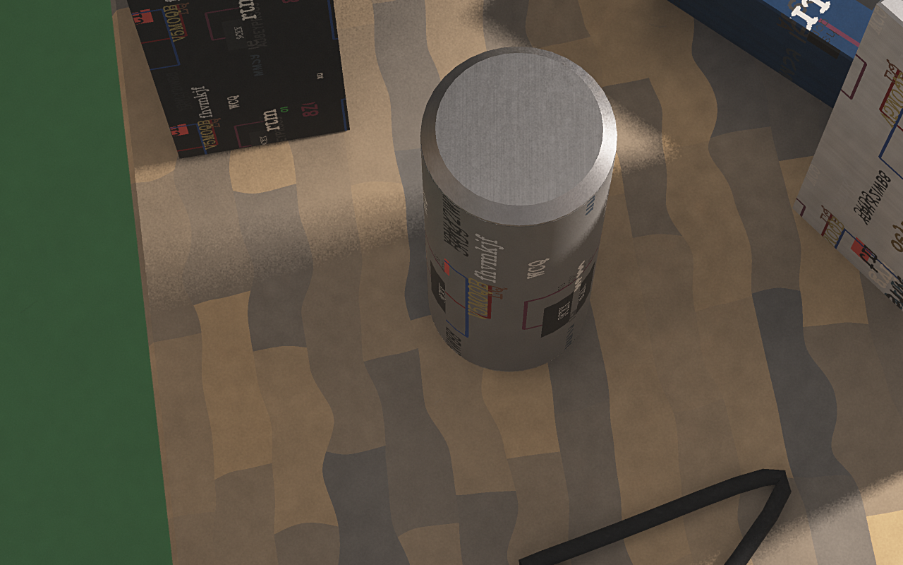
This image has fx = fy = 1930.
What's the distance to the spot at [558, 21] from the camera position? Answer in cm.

68.0 centimeters.

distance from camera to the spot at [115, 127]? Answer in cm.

168.7 centimeters.

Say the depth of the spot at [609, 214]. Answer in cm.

65.4 centimeters.

